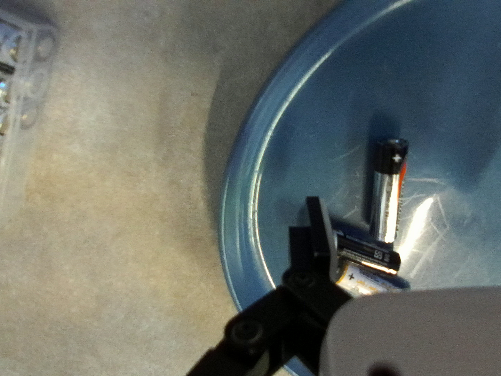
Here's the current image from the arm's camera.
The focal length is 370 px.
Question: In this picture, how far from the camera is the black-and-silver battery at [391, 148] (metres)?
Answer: 0.163 metres

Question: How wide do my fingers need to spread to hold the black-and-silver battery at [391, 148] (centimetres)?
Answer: 1.3 centimetres

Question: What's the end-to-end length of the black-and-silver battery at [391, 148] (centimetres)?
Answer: 5.1 centimetres

